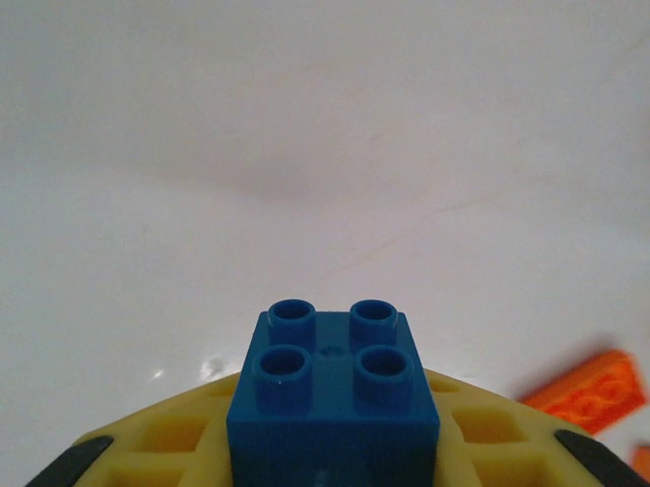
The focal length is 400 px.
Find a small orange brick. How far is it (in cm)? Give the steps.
Pixel: (601, 391)
Edge pixels: (571, 370), (606, 427)
Size in the image = √((606 − 571)² + (427 − 370)²) = 67 px
True size ≈ 3.3 cm
Distance = focal length × true size ÷ size in the image = 400 × 3.3 ÷ 67 = 19.7 cm
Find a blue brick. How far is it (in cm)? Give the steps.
Pixel: (332, 408)
Edge pixels: (235, 393), (430, 393)
Size in the image = 430 − 235 = 195 px
True size ≈ 3.1 cm
Distance = focal length × true size ÷ size in the image = 400 × 3.1 ÷ 195 = 6.4 cm
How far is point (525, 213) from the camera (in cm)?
19.7
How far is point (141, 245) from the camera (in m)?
0.175
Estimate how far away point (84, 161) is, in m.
0.168
